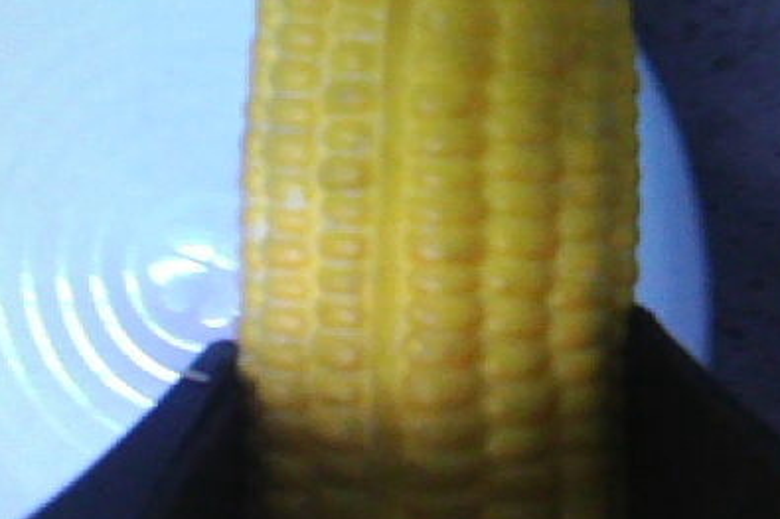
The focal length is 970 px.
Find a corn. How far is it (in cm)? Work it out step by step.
Pixel: (441, 154)
Edge pixels: (245, 165), (634, 165)
Size in pixels = 634 - 245 = 389 px
True size ≈ 4.2 cm
Distance = focal length * true size / size in pixels = 970 * 4.2 / 389 = 10.5 cm
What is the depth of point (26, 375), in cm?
19.1
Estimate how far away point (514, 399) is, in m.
0.097
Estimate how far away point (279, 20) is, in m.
0.103
